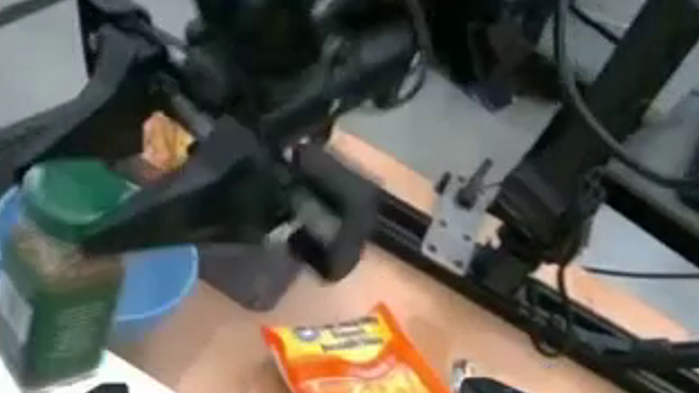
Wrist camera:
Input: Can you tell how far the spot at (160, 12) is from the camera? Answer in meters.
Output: 2.930 meters
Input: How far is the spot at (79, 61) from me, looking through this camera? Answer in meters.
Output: 2.429 meters
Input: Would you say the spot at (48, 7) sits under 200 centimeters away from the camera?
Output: no
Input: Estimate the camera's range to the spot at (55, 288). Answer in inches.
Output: 11.1 inches
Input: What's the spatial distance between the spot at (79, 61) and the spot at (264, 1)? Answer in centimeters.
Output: 235.5 centimeters
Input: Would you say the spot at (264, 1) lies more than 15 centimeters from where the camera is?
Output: yes
